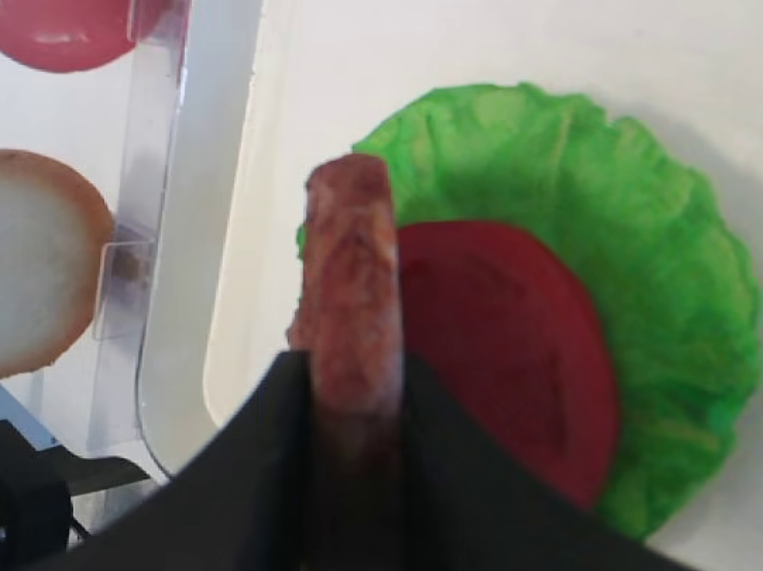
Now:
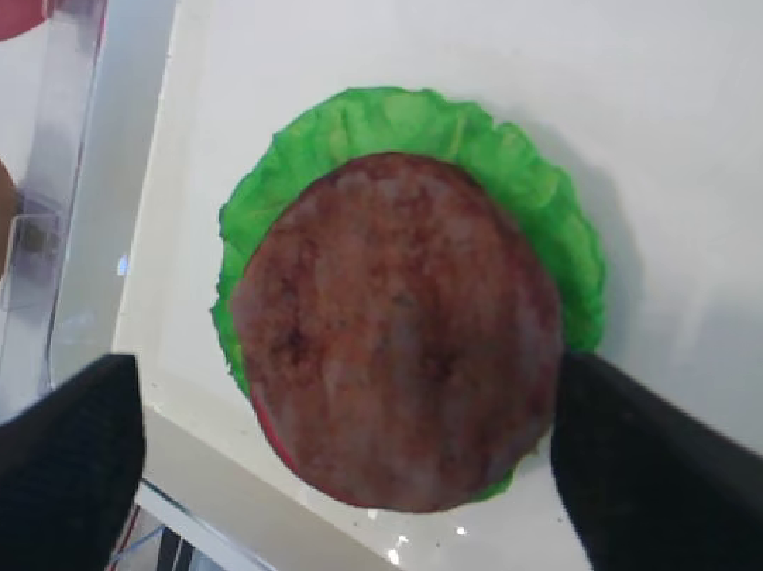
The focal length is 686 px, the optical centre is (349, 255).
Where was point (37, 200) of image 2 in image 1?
[132, 227]
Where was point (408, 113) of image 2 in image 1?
[502, 113]
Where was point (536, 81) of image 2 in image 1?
[662, 66]
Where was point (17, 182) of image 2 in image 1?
[113, 209]
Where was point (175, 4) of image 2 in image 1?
[259, 19]
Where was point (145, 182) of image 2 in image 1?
[233, 206]
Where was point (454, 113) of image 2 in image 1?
[557, 109]
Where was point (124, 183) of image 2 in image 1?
[211, 208]
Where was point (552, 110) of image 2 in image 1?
[683, 101]
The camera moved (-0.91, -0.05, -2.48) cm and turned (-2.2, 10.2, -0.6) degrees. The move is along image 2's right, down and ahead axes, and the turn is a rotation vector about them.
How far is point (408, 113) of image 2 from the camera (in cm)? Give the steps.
Same point in image 1: (502, 113)
Lens distortion: small
With the camera's turn undone = (502, 113) rotated by (2.2, -10.2, 0.6) degrees = (380, 90)
Disparity in x = 380 - 408 = -28 px
Pixels from centre = 380 - 349 = 31 px
Depth = (focal length * move right - pixels from centre * move ahead) / disparity = (686 * (-0.91) - 31 * (-2.48)) / (-28) = (-624.26 - (-76.88)) / (-28) = -547.38 / (-28) = 19.5 cm
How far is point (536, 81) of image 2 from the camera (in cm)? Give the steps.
Same point in image 1: (662, 66)
Lens distortion: small
With the camera's turn undone = (662, 66) rotated by (2.2, -10.2, 0.6) degrees = (529, 52)
Disparity in y = 52 - 81 = -29 px
Pixels from centre = 52 - 255 = -203 px
Depth = (focal length * move down - pixels from centre * move ahead) / disparity = (686 * (-0.05) - (-203) * (-2.48)) / (-29) = (-34.3 - 503.44) / (-29) = -537.74 / (-29) = 18.5 cm
